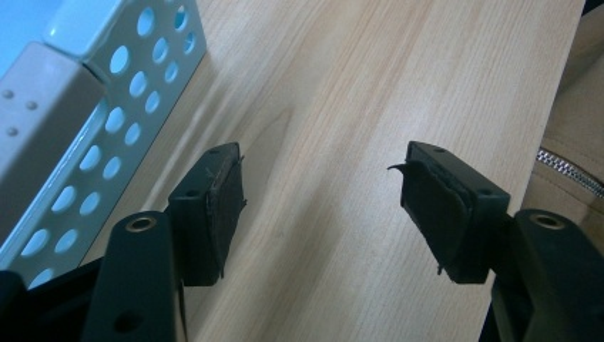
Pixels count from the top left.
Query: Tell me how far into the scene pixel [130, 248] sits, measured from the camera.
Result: approx. 63 millimeters
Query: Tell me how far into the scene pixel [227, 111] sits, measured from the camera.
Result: approx. 150 millimeters
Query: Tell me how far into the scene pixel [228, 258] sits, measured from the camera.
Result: approx. 136 millimeters
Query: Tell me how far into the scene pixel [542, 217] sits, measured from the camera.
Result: approx. 71 millimeters
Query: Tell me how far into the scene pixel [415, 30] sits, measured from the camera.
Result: approx. 170 millimeters
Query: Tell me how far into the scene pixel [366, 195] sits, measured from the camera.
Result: approx. 148 millimeters
